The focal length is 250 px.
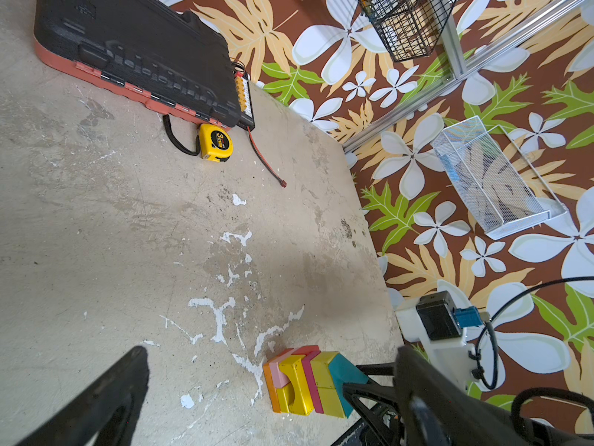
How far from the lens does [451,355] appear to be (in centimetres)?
23.6

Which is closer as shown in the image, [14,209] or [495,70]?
[14,209]

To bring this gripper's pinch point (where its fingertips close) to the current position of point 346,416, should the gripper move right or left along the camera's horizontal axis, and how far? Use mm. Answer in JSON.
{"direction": "right", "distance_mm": 66}

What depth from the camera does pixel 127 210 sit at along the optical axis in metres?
0.279

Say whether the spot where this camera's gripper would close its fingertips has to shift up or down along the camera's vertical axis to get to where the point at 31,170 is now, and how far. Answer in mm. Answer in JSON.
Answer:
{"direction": "up", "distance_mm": 98}

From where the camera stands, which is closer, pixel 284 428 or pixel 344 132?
pixel 284 428

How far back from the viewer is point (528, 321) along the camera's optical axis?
0.652 metres

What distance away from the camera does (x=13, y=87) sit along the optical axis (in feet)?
0.755

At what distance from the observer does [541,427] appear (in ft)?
0.730

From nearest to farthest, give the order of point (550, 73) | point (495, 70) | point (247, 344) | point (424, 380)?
point (424, 380) < point (247, 344) < point (550, 73) < point (495, 70)

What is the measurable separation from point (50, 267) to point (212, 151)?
24.9 cm

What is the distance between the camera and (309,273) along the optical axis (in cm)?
51.7

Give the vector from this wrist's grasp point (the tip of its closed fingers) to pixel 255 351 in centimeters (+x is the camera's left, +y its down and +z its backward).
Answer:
(5.0, 12.0, -25.9)

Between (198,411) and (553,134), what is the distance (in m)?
0.909

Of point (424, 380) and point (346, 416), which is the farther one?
point (346, 416)

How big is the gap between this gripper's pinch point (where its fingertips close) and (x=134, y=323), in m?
0.228

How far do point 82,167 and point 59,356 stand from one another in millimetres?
181

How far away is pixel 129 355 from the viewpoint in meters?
0.081

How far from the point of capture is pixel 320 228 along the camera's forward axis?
2.024ft

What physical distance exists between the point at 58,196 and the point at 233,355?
0.866 ft

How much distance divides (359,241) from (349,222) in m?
0.060

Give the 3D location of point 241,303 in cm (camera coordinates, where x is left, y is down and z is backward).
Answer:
(8.3, 11.0, -36.1)

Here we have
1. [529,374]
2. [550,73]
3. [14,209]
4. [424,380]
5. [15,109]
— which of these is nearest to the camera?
[424,380]

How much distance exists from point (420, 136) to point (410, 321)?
30.54 inches

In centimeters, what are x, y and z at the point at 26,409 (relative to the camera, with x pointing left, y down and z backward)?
(20.9, 13.5, -17.3)

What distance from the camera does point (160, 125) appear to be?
1.166 ft

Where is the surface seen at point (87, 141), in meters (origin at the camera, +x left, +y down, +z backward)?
(0.247, -0.090, -0.269)
